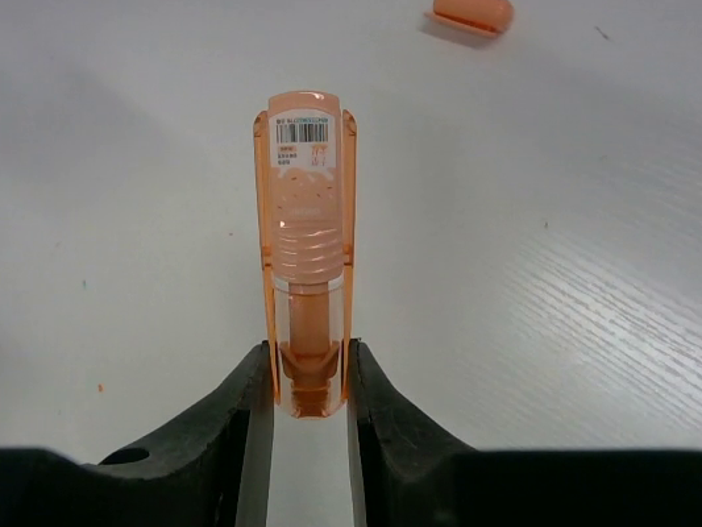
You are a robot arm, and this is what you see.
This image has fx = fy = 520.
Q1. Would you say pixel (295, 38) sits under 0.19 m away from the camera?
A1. No

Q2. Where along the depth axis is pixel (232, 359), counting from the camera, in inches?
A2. Estimated at 10.9 in.

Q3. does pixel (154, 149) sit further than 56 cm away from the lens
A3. No

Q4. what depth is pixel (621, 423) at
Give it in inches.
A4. Close to 9.0 in.

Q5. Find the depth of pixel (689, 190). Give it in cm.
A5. About 24.7 cm.

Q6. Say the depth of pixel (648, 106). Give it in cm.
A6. Somewhere near 26.1 cm.

